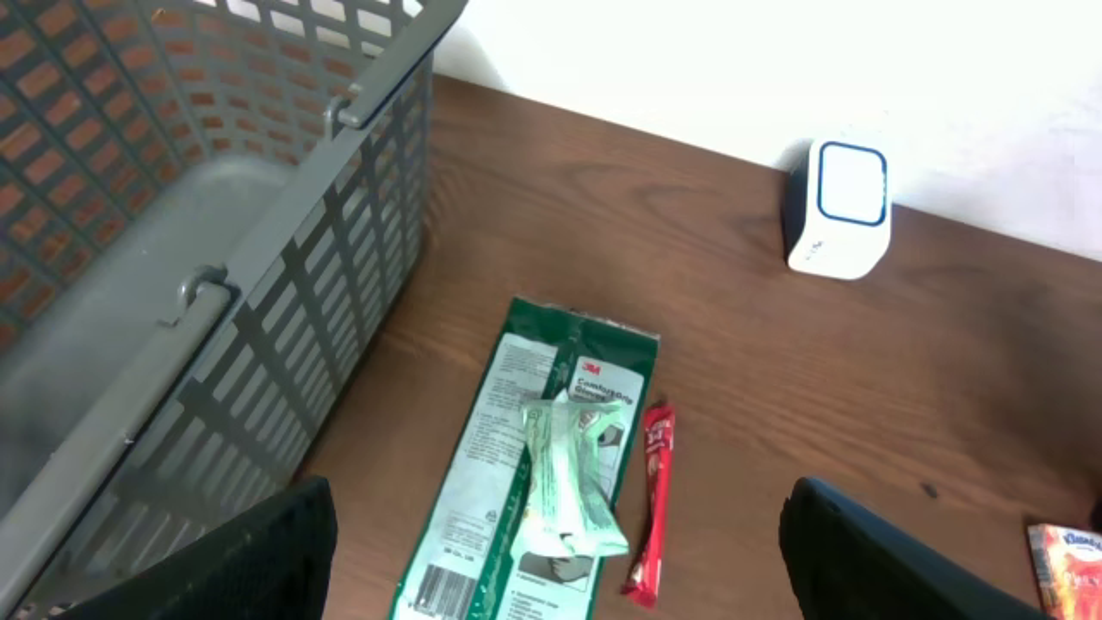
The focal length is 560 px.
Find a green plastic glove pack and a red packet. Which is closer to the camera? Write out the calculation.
Green plastic glove pack: at (572, 359), depth ≈ 49.0 cm
Red packet: at (641, 588), depth ≈ 40.0 cm
Comparison: 40.0 < 49.0
Closer: red packet
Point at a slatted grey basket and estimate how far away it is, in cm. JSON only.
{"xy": [216, 119], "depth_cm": 49.9}
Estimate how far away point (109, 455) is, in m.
0.16
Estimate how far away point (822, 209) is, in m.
0.55
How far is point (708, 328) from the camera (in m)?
0.54
